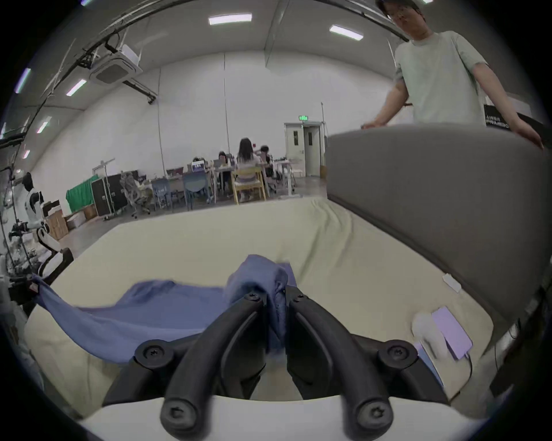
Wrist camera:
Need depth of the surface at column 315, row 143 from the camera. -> 601.7 cm
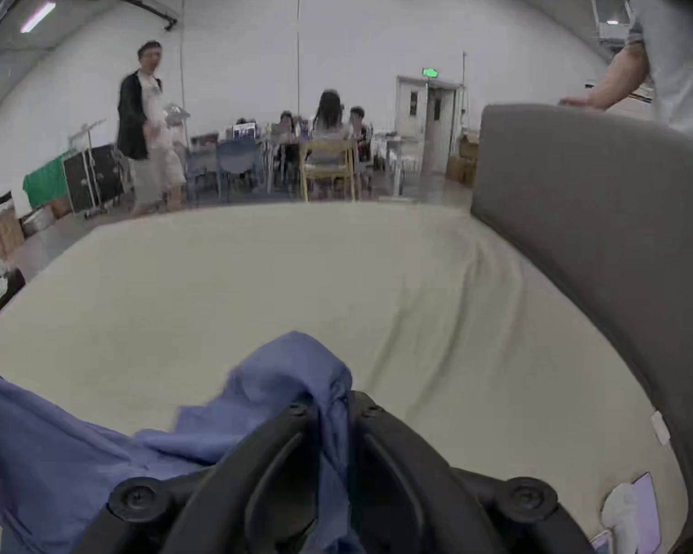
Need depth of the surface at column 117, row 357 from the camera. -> 34.0 cm
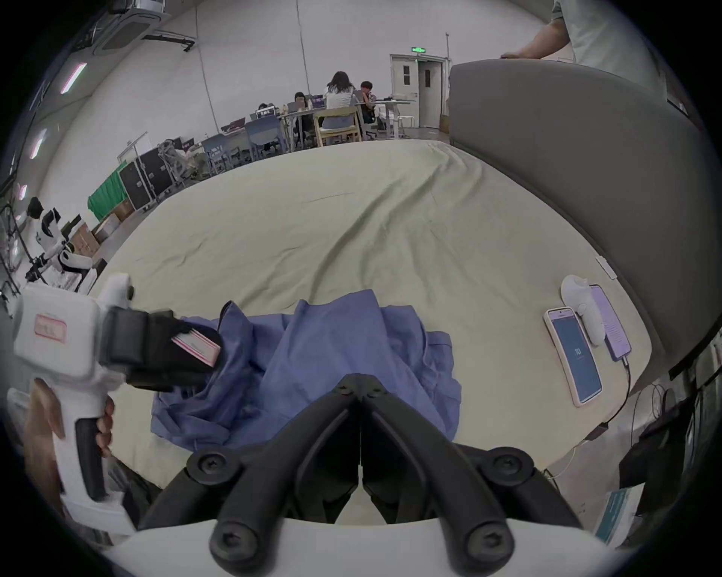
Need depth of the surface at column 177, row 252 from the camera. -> 46.5 cm
